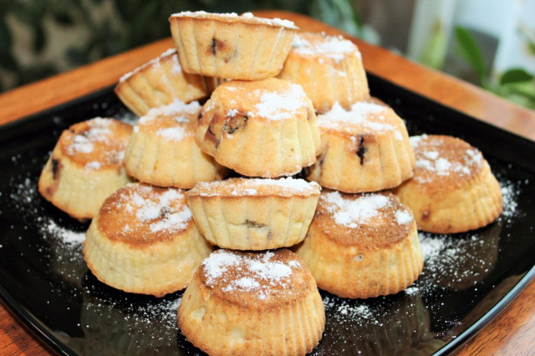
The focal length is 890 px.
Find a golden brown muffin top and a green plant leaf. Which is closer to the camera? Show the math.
Golden brown muffin top: pixel (255, 187), depth ≈ 46.0 cm
Green plant leaf: pixel (471, 53), depth ≈ 83.4 cm
Depths: 46.0 < 83.4
Closer: golden brown muffin top
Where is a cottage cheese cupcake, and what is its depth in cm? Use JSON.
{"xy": [253, 211], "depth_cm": 45.7}
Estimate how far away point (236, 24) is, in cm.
49.3
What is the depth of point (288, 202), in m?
0.457
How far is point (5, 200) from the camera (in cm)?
57.1
